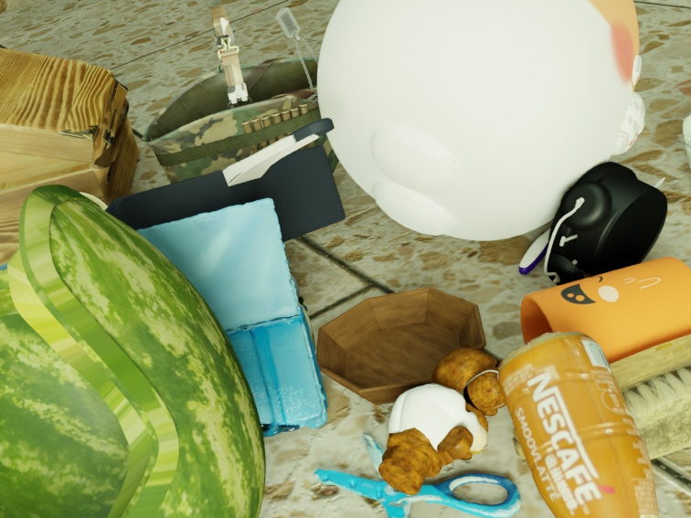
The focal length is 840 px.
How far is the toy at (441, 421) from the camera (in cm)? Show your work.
Opposite edges: (379, 473), (498, 372)
Actual size ≈ 9.8 cm
Size in the image = √((498 - 379)² + (473 - 372)²) = 156 px
Distance from the camera = focal length × actual size / size in the image = 840 × 9.8 / 156 = 52.8 cm
